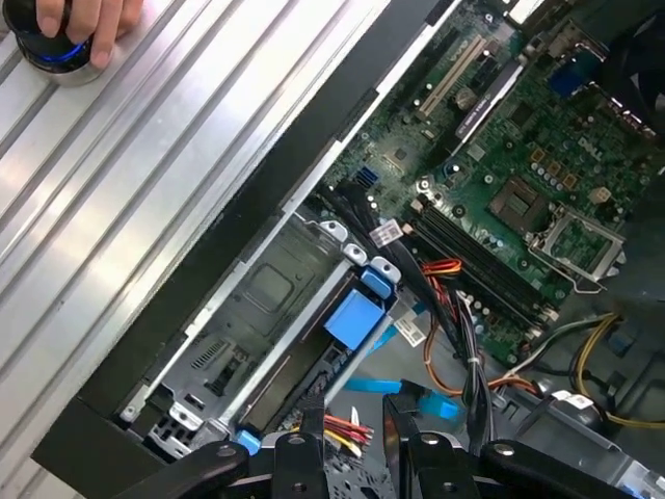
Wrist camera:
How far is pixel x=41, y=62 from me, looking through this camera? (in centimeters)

Approximately 33.9 centimeters.

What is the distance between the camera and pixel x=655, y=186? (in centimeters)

Looks like 37.3 centimeters.

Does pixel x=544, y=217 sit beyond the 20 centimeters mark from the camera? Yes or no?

Yes

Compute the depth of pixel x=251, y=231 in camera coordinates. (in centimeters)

Approximately 19.7 centimeters.

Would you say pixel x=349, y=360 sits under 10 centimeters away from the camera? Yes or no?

No

